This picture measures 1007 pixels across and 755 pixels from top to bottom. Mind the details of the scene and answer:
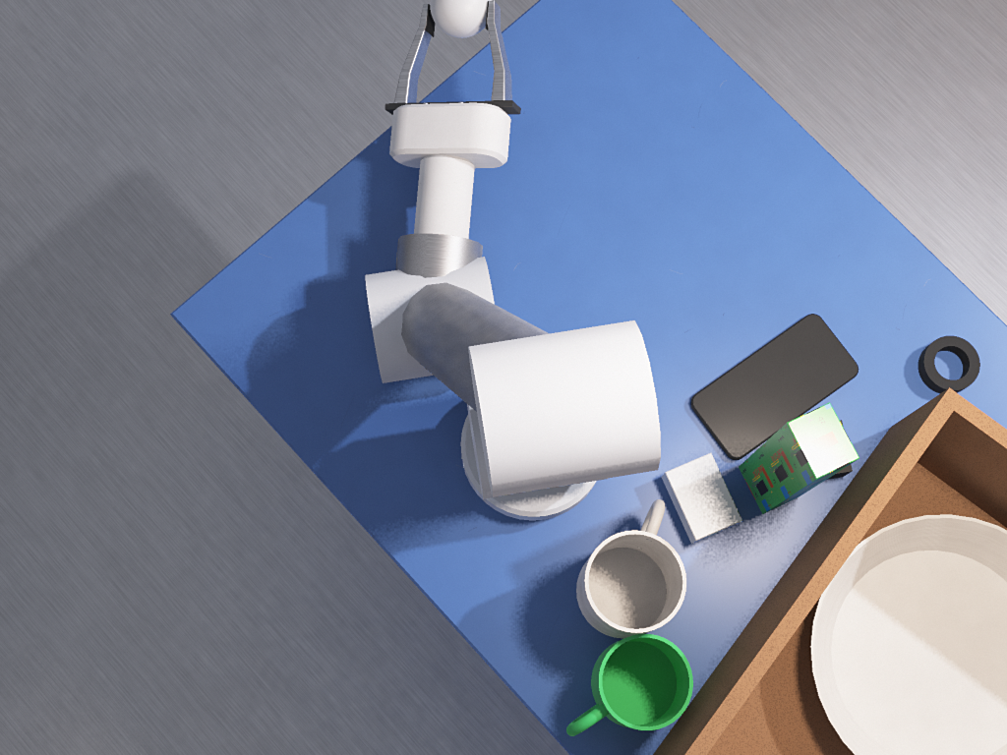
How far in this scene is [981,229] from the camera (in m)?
2.120

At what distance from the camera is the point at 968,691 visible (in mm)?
1254

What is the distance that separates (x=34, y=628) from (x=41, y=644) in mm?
24

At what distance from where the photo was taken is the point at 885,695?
4.108 ft

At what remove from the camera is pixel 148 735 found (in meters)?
1.946

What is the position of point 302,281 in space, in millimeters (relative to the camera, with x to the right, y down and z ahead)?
(-187, -89, 1334)

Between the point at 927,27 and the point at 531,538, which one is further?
the point at 927,27

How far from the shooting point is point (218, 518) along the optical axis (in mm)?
2012

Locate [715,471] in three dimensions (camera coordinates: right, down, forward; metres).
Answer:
(0.188, 0.083, 1.271)

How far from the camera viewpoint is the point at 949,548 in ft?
4.185

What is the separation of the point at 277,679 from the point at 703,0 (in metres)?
1.189

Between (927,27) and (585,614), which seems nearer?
(585,614)

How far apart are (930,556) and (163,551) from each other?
1122 millimetres

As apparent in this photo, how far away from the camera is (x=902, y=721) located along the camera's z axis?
1.248 m

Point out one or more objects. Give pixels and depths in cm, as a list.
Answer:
- box (798,458): 110.6 cm

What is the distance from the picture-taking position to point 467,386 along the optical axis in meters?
1.001

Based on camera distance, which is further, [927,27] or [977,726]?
[927,27]

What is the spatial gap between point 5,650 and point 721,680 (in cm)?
117.8
